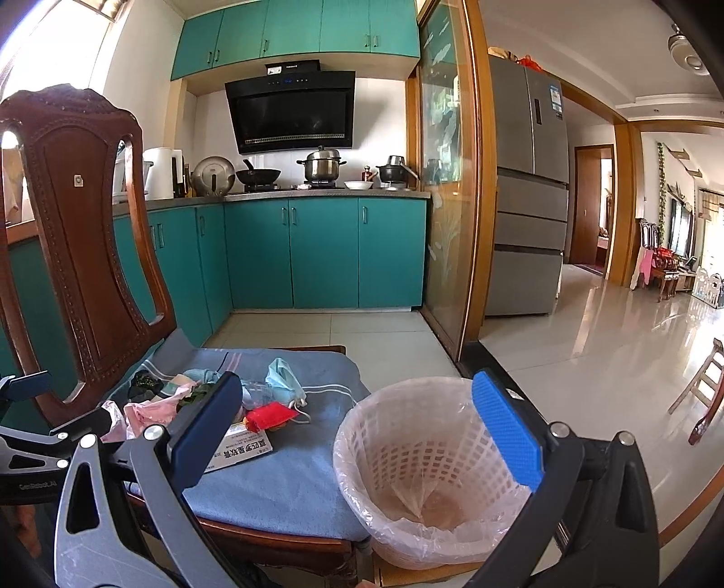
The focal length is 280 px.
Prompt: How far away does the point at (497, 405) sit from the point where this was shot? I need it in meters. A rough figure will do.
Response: It's 0.09 meters away.

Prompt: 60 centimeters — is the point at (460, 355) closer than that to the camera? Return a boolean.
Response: false

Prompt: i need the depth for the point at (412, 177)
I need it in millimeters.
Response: It's 1889 millimeters away.

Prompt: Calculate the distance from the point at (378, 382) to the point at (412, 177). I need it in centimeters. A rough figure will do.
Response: Around 146 centimeters, point to point.

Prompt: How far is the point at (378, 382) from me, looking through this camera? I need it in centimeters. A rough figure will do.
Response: It's roughly 117 centimeters from the lens.

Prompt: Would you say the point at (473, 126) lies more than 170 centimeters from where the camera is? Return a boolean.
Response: false

